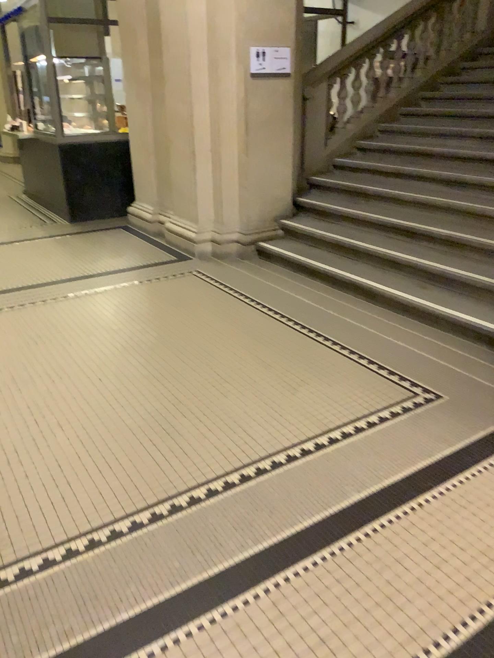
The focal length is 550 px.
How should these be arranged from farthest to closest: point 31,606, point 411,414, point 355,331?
point 355,331 > point 411,414 > point 31,606

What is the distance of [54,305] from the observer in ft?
13.6

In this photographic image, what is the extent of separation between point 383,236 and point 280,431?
105 inches

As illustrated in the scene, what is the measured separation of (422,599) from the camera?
1.69 meters

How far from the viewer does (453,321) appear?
3617 mm

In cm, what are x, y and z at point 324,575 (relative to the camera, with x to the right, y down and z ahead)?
(26, 83, 179)

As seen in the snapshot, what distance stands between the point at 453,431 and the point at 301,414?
28.0 inches

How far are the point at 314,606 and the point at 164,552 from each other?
541 millimetres

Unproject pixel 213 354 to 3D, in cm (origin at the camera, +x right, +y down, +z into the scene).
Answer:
(-20, 20, 336)

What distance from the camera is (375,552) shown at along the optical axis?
6.15 feet

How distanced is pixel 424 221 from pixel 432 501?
9.45 feet

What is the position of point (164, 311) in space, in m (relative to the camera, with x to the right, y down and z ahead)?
(-0.60, -0.08, 4.03)

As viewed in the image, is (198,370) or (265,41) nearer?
(198,370)

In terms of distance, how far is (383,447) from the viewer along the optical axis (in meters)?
2.44

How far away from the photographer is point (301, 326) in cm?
373

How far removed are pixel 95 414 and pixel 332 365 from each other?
1.36 metres

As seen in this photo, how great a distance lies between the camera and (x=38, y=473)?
2.30 meters

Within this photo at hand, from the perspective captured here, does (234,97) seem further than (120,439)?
Yes

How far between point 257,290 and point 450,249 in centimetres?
154

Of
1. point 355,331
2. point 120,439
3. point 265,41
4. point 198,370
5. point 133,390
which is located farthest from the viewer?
point 265,41

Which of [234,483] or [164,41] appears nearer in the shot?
[234,483]

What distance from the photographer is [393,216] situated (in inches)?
182

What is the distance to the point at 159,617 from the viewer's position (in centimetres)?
165
